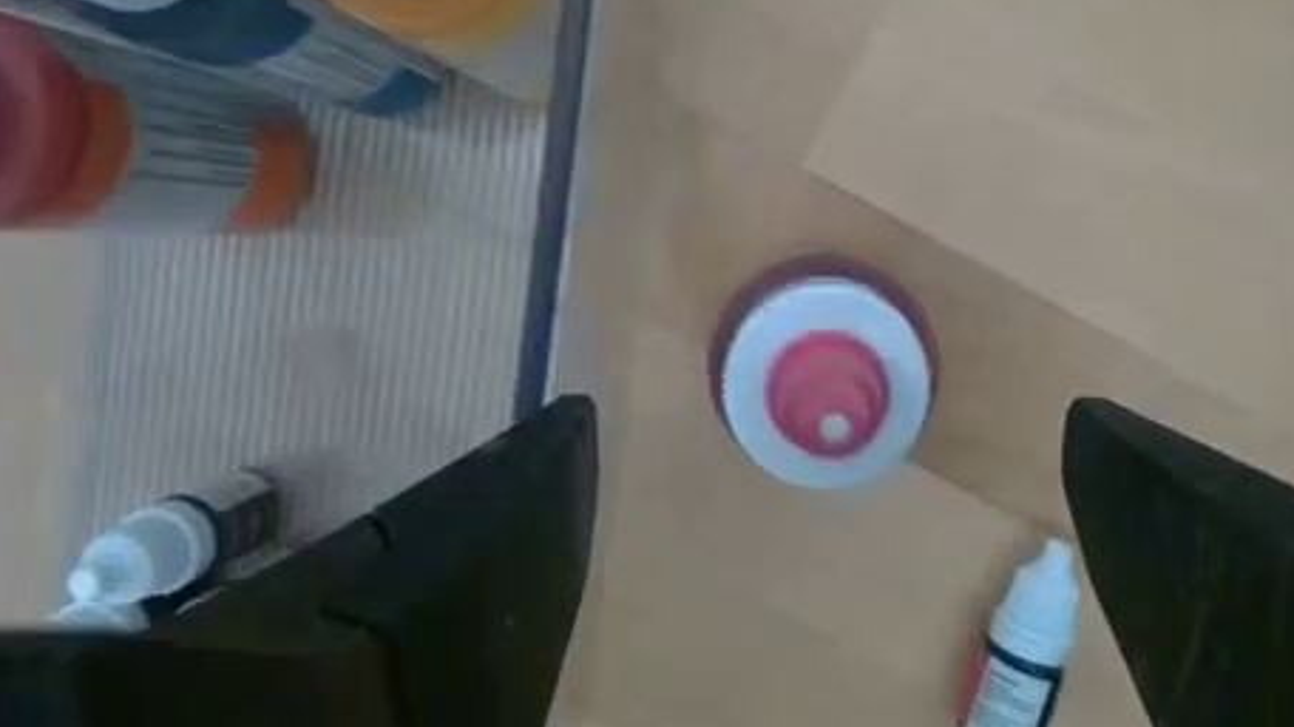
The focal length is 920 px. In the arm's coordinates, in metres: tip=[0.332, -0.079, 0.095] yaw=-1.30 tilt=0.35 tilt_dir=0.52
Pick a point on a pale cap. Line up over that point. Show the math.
Pale cap: pixel (821, 384)
Where the gripper would land: (848, 437)
Gap right in the picture ~ -0.003 m
Gap up in the picture ~ 0.006 m
Picture right, in the arm's axes = (cos(yaw), sin(yaw)) = (cos(-1.30), sin(-1.30)) = (0.267, -0.964)
Picture up, in the arm's axes = (-sin(yaw), cos(yaw)) = (0.964, 0.267)
Move = gap right * picture right + gap up * picture up = -0.003 * (0.267, -0.964) + 0.006 * (0.964, 0.267) = (0.005, 0.004) m
Target = tip + move = (0.332, -0.079) + (0.005, 0.004) = (0.337, -0.075) m
Distance to move = sqrt(0.005**2 + 0.004**2) = 0.006 m
Already lined up (within 0.02 m)? 0.006 < 0.02, so yes
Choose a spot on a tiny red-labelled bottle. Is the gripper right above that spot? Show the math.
Tiny red-labelled bottle: pixel (1020, 663)
Where the gripper would land: (848, 437)
Gap right in the picture ~ 0.039 m
Gap up in the picture ~ -0.066 m
Picture right, in the arm's axes = (cos(yaw), sin(yaw)) = (cos(-1.30), sin(-1.30)) = (0.267, -0.964)
Picture up, in the arm's axes = (-sin(yaw), cos(yaw)) = (0.964, 0.267)
Move = gap right * picture right + gap up * picture up = 0.039 * (0.267, -0.964) + (-0.066) * (0.964, 0.267) = (-0.053, -0.055) m
Target = tip + move = (0.332, -0.079) + (-0.053, -0.055) = (0.279, -0.134) m
Distance to move = sqrt((-0.053)**2 + (-0.055)**2) = 0.076 m
Lined up (within 0.02 m)? 0.076 >= 0.02, so no
